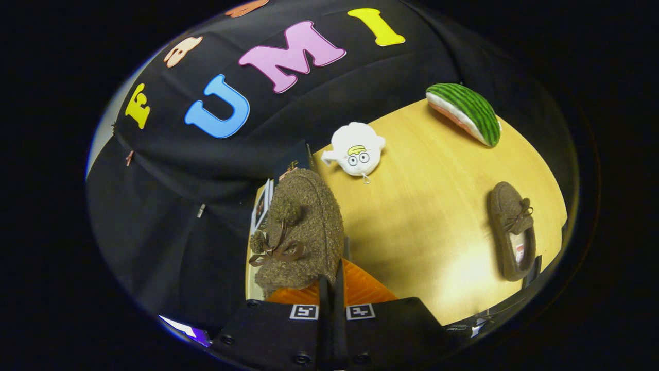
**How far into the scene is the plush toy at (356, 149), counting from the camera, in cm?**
45.7 centimetres.

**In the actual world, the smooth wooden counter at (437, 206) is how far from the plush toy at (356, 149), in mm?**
275 millimetres.

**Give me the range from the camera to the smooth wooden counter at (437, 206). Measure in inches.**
13.3 inches.

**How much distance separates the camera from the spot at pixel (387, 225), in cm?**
39.4 centimetres.

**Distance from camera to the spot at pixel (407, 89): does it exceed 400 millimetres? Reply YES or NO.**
YES.

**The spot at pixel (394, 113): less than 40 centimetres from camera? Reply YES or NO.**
NO.

